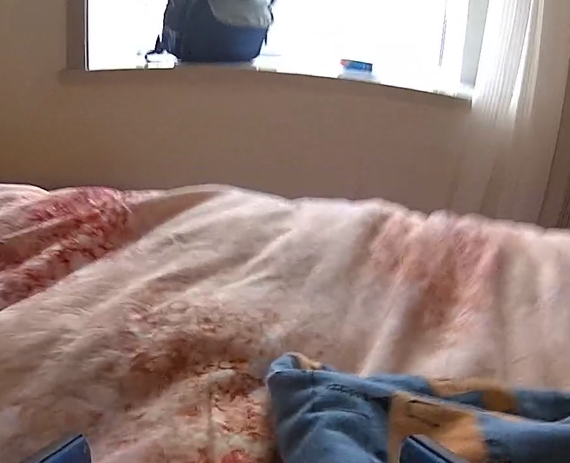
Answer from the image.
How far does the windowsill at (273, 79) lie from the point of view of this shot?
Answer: The camera's distance to the windowsill at (273, 79) comes out to 145 cm.
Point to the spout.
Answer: This photo doesn't show any spout.
